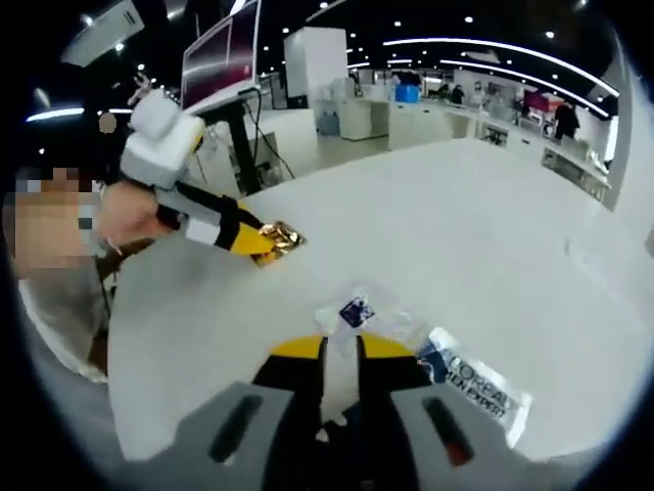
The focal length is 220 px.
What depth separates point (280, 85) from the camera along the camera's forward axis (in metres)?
3.96

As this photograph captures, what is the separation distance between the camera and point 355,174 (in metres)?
0.38

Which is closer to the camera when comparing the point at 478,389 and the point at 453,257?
the point at 478,389

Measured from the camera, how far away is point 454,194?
0.998 ft

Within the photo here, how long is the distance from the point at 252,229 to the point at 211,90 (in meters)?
0.44

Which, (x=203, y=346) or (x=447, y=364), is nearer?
(x=447, y=364)

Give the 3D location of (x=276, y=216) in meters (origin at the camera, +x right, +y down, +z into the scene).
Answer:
(-0.087, -0.033, 0.287)

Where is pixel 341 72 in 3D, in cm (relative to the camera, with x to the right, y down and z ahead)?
(5.6, -348.9, 343.6)

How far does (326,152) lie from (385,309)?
10.025 feet

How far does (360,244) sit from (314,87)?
14.442 feet

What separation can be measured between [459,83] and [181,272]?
6.02m

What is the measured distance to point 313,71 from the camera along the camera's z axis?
3.19 metres

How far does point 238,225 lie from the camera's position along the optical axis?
19.5 centimetres

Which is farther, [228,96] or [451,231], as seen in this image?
[228,96]

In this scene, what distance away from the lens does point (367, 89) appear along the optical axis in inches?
105.05

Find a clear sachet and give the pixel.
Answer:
(358,312)

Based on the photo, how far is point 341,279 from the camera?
0.634 ft

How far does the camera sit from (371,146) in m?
3.05
